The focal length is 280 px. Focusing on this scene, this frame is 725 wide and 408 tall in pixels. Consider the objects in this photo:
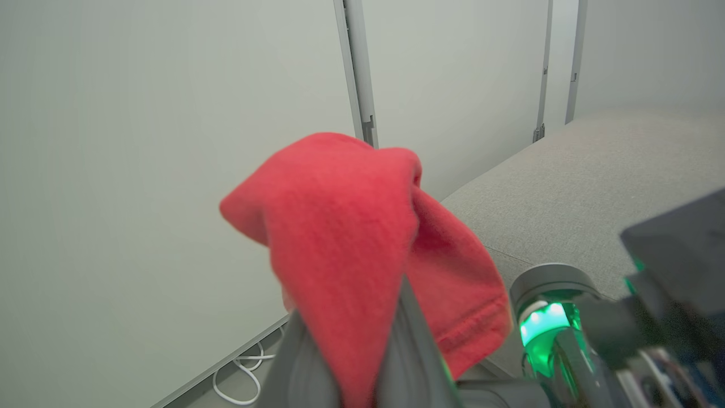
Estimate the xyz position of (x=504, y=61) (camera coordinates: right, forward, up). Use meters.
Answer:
(0.560, 1.078, 0.528)

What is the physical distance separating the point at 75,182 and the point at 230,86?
291 mm

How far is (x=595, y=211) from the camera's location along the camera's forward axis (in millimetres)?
429

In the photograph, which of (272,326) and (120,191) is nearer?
(120,191)

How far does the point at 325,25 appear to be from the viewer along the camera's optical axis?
601mm

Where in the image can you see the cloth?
(346, 250)

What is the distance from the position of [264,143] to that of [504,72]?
1.011 metres

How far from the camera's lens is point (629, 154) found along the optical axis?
0.565 m

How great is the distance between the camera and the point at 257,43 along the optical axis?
0.525 m

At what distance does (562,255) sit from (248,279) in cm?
61.0

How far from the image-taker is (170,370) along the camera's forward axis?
1.861 feet

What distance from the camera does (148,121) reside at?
450mm

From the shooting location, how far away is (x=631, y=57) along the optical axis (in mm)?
1040

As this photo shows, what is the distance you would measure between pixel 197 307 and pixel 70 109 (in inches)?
16.55

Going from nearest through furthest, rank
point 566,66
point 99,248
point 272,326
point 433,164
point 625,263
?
point 625,263 < point 99,248 < point 272,326 < point 433,164 < point 566,66

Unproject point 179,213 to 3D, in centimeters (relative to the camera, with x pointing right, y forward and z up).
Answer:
(-34.4, 51.3, -3.6)

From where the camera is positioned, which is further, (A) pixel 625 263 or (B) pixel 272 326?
(B) pixel 272 326

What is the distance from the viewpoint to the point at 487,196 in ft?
1.801
